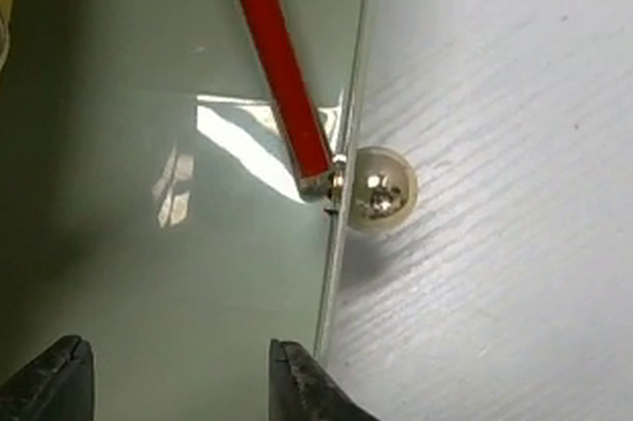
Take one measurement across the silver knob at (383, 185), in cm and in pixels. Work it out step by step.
Physical size ≈ 2.2 cm
Edges: (372, 231), (393, 150)
Size in the image = √((393 - 372)² + (231 - 150)²) = 84 px
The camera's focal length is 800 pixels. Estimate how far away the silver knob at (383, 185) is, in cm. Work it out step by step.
Distance = focal length × physical size / size in the image = 800 × 2.2 / 84 = 21.0 cm
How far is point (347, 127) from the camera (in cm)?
19.1
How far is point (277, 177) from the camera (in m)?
0.19
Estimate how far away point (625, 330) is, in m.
0.25
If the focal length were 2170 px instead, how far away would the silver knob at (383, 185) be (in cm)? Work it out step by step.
Distance = focal length × physical size / size in the image = 2170 × 2.2 / 84 = 56.8 cm
